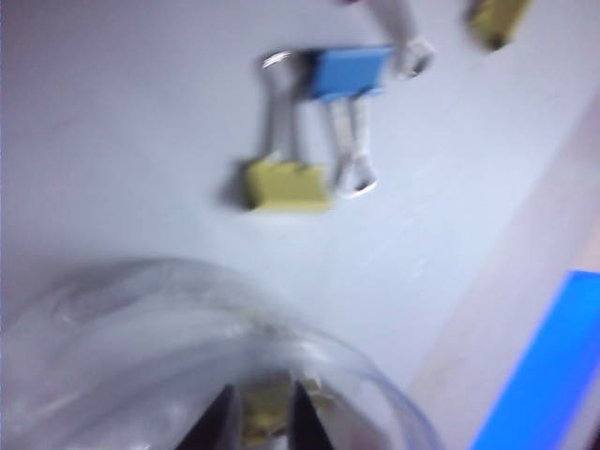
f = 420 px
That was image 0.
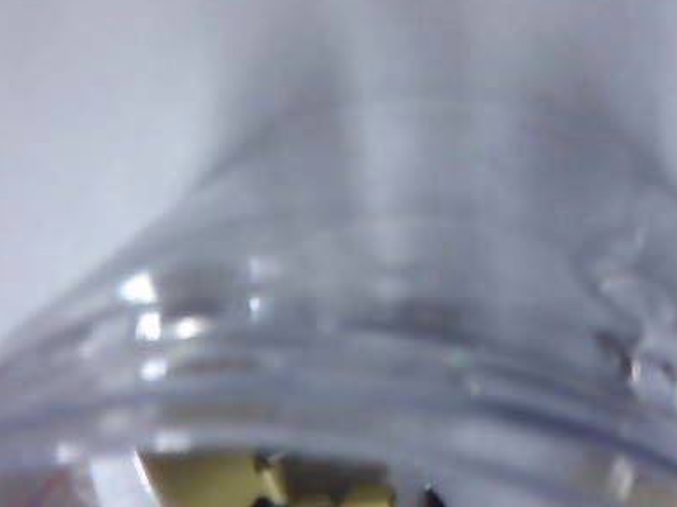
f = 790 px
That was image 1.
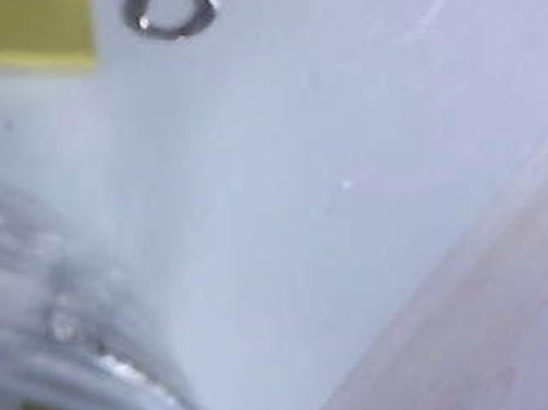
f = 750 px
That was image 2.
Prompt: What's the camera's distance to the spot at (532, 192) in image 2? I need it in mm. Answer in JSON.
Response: {"result_mm": 243}

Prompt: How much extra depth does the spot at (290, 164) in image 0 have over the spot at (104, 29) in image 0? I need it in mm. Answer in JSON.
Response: {"result_mm": 29}

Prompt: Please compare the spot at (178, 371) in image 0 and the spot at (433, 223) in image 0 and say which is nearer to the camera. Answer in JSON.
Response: {"result": "spot at (178, 371) in image 0"}

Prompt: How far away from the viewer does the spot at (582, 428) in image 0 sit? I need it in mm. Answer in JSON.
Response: {"result_mm": 369}

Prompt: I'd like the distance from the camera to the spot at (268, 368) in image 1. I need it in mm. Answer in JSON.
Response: {"result_mm": 112}

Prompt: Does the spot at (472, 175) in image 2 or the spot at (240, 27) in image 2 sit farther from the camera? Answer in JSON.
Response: {"result": "spot at (472, 175) in image 2"}

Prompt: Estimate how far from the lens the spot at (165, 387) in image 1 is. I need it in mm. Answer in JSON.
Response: {"result_mm": 115}

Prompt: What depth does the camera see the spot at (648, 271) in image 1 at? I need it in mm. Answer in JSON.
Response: {"result_mm": 102}

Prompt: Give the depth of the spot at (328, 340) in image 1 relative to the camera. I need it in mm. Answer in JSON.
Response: {"result_mm": 110}

